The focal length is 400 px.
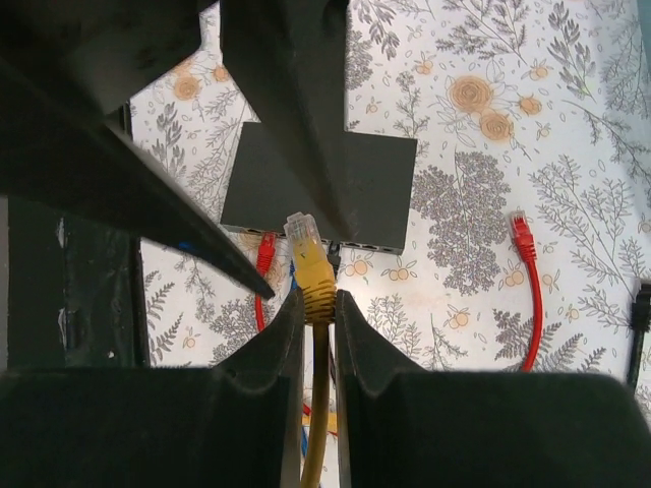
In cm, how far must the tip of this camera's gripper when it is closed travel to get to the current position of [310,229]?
2.7

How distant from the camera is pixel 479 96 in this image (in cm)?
37.9

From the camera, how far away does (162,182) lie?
8.7 cm

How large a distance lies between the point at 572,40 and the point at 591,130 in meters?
0.098

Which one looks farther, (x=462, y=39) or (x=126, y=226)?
(x=462, y=39)

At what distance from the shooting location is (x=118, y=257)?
0.374 meters

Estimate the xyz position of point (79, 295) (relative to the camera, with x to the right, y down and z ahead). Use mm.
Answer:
(-228, 43, 367)

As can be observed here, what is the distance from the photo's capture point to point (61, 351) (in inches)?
14.01

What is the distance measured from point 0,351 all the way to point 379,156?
0.386m

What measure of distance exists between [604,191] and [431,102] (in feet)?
0.567

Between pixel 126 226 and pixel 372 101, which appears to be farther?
pixel 372 101

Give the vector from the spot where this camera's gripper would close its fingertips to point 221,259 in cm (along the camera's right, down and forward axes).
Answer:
(-2.7, -1.6, -3.9)

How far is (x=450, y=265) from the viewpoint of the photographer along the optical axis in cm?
34.3

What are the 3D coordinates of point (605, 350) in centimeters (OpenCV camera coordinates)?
(22.4, 8.2, 31.6)

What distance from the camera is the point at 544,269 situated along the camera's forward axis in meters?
0.335

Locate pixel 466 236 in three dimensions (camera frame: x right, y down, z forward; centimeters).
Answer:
(12.3, -1.1, 34.8)

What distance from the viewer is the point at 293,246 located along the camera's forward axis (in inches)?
6.04

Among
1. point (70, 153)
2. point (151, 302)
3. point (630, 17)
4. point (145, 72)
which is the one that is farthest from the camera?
point (630, 17)

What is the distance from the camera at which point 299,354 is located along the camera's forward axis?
101 millimetres

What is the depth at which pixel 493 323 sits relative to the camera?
12.95 inches

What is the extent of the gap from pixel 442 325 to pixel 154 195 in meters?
0.290

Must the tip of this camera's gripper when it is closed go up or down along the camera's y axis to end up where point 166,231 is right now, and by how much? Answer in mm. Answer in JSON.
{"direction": "up", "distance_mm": 23}

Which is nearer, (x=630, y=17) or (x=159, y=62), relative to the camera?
(x=159, y=62)

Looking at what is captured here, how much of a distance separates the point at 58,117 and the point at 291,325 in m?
0.068

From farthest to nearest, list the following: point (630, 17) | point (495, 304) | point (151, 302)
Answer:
1. point (630, 17)
2. point (151, 302)
3. point (495, 304)

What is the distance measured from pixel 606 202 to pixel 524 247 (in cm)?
8.9

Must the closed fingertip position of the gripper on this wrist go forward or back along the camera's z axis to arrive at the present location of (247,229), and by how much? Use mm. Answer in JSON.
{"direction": "forward", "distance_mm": 196}
